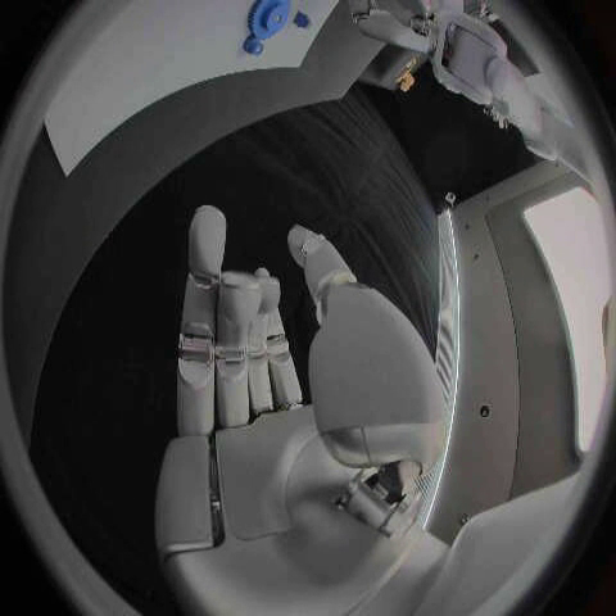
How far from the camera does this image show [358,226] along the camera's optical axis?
925mm

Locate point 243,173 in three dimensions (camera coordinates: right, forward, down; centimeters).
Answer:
(-24.6, 61.3, -44.1)

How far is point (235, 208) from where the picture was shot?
573 mm

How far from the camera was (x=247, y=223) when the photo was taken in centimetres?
58.8

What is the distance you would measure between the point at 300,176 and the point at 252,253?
0.456m

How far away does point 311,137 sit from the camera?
2.891 ft

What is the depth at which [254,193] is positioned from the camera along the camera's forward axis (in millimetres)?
628

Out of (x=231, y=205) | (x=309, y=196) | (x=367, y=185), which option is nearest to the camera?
(x=231, y=205)

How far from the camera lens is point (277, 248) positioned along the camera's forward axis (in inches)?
25.10

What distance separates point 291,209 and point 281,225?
94 mm

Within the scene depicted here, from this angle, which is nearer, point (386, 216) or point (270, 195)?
point (270, 195)

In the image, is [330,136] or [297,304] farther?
[330,136]

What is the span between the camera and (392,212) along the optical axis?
1.186 m

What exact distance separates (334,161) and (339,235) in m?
0.470

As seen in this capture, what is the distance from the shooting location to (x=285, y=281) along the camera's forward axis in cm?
62.4

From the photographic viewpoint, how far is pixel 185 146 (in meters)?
0.180

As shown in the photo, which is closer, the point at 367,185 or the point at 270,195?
the point at 270,195

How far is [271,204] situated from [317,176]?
35.7 centimetres

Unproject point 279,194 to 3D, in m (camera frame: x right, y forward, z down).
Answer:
(-0.103, 0.691, -0.393)

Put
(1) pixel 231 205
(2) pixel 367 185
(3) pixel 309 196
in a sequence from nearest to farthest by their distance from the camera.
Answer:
(1) pixel 231 205
(3) pixel 309 196
(2) pixel 367 185

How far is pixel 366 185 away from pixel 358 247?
0.495 meters

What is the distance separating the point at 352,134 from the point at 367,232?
841mm

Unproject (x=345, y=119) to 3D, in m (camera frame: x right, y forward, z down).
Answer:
(0.380, 1.164, -1.323)
